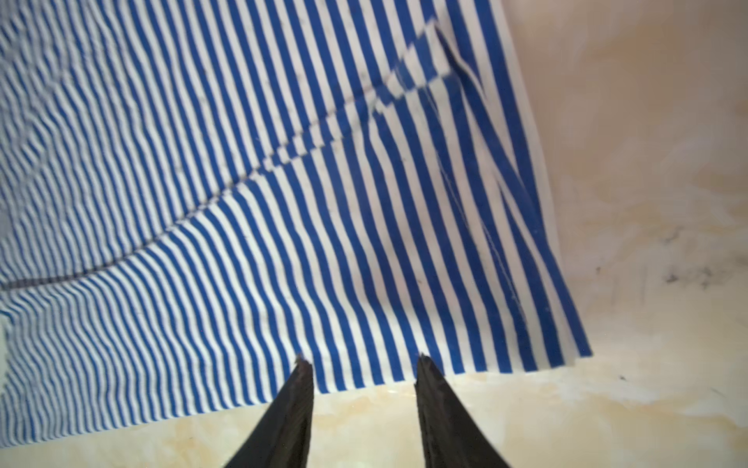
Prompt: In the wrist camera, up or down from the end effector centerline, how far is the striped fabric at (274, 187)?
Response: up: 4.3cm

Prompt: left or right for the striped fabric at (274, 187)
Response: left

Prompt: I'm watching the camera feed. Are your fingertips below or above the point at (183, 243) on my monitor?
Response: below

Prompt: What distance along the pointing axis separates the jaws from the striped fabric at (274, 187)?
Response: roughly 6.4cm

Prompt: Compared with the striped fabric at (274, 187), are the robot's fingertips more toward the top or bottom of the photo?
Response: bottom

